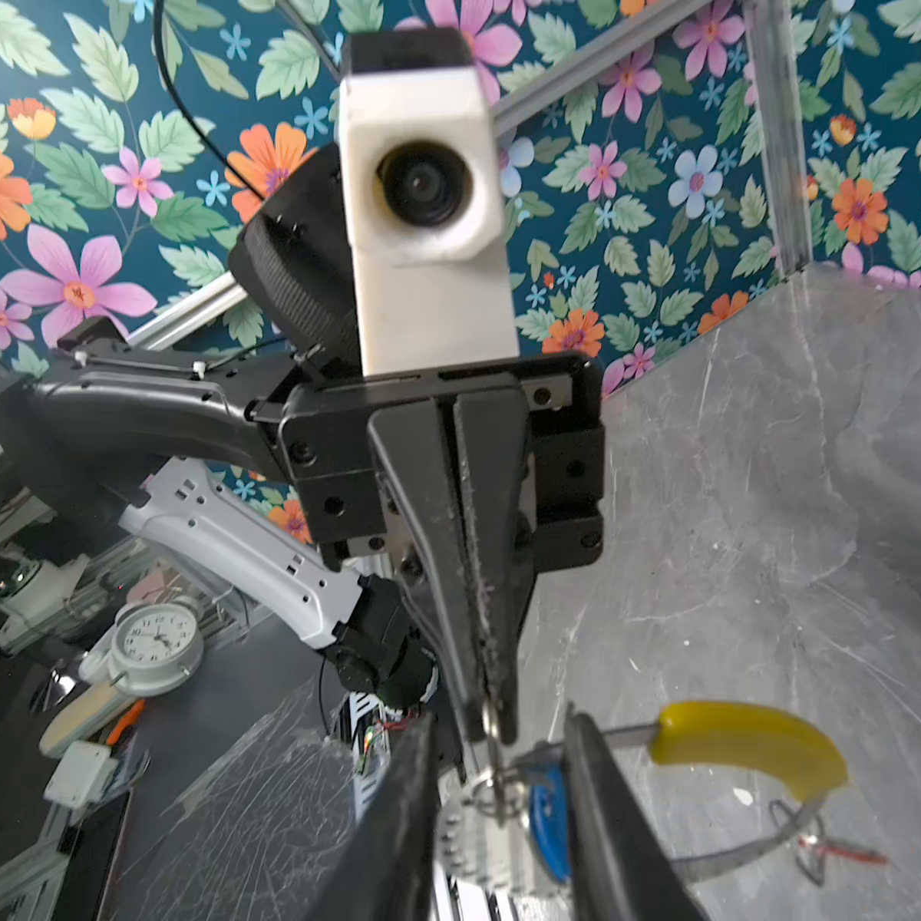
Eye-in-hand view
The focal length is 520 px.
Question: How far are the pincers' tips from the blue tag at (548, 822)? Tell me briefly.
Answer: The blue tag at (548, 822) is located 0.022 meters from the end effector's fingertips.

